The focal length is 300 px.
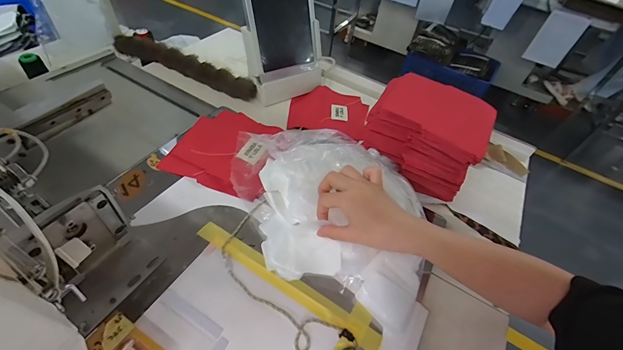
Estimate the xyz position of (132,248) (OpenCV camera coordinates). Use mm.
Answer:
(-212, 87, 358)

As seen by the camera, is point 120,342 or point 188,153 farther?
point 188,153

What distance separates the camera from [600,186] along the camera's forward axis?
209.3 centimetres

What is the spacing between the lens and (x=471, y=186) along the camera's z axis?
0.556 meters

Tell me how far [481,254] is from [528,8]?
2.227 metres

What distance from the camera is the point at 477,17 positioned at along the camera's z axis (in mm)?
2159

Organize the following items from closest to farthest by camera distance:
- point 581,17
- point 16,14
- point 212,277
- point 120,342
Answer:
point 120,342 < point 212,277 < point 16,14 < point 581,17

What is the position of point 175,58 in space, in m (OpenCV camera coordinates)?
(-0.291, -0.250, 0.649)

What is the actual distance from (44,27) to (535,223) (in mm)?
2187

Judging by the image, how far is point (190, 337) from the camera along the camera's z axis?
1.073 feet

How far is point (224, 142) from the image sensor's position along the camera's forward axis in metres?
0.511

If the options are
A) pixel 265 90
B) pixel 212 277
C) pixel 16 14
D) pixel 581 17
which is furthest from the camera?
pixel 581 17

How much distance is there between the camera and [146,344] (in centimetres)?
30.1

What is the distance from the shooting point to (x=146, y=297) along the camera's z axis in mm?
348

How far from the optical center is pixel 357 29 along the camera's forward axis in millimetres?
2512

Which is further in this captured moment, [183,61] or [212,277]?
[183,61]

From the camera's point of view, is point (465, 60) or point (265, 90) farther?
point (465, 60)

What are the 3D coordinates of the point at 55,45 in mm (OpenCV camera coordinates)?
(-641, -325, 757)

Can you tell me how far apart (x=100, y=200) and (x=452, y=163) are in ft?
1.502

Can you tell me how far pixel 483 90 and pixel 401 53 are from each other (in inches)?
25.96

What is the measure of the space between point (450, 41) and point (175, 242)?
84.95 inches

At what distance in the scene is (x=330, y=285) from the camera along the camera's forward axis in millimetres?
381

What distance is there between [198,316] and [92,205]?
16.3 cm
